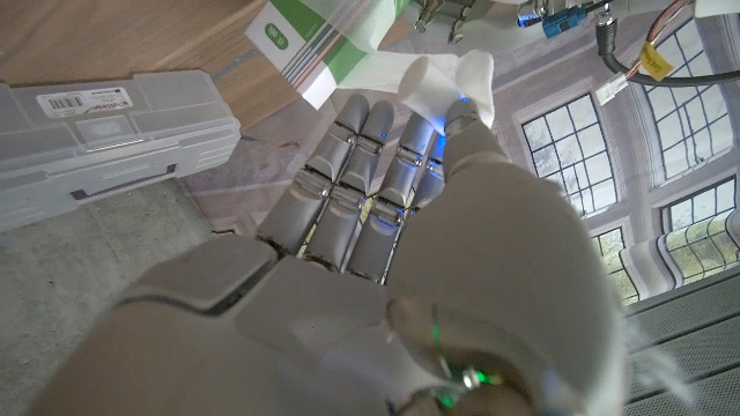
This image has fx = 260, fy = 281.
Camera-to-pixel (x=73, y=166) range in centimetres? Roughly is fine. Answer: The depth is 28 cm.
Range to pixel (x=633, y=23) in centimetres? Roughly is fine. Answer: It's 59 cm away.
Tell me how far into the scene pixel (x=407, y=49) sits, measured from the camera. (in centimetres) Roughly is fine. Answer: It's roughly 63 cm from the lens.
